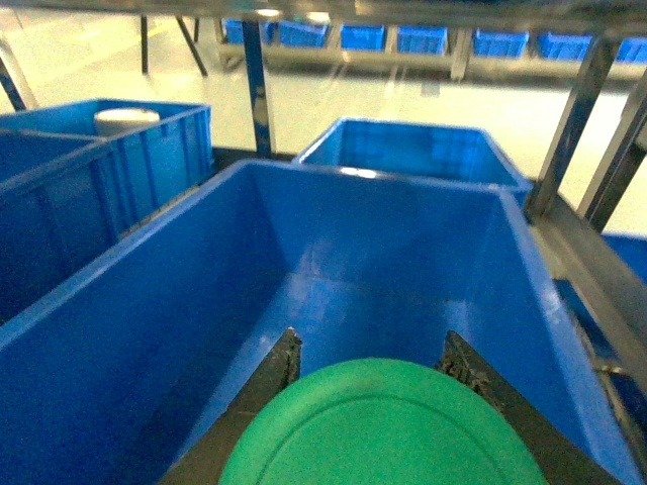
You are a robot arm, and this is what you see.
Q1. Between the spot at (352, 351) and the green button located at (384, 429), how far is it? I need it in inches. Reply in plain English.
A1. The segment joining the green button located at (384, 429) and the spot at (352, 351) has a length of 17.2 inches.

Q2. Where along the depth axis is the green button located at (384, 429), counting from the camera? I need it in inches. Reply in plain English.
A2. The green button located at (384, 429) sits 2.4 inches from the camera.

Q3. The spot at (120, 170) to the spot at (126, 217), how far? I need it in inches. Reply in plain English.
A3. The distance separating the spot at (120, 170) and the spot at (126, 217) is roughly 3.2 inches.

